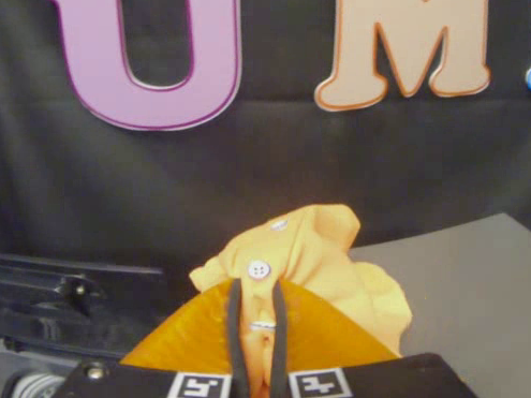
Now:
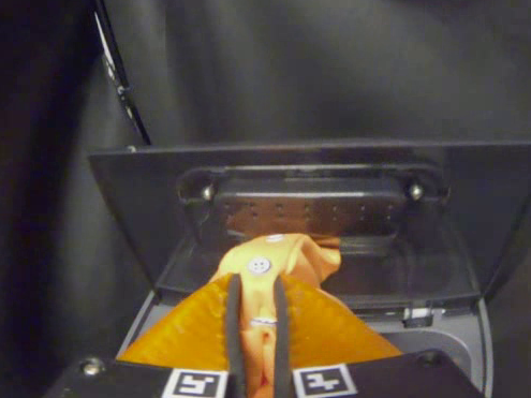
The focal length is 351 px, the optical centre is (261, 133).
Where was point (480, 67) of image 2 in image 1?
[209, 184]
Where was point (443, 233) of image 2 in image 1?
[126, 322]
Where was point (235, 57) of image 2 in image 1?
[24, 176]
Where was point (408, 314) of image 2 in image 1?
hidden
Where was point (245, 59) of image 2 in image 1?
[30, 178]
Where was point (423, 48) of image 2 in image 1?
[157, 172]
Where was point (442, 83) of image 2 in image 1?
[177, 198]
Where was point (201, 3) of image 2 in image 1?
out of view
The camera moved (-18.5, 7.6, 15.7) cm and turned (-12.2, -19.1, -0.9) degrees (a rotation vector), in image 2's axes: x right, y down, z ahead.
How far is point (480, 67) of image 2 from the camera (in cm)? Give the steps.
Match in image 1: (209, 184)
Lens distortion: too large to triangulate
Depth by eye ≈ 39.2 cm
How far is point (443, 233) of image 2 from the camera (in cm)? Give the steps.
Match in image 1: (126, 322)
Lens distortion: too large to triangulate
Depth by eye ≈ 25.2 cm
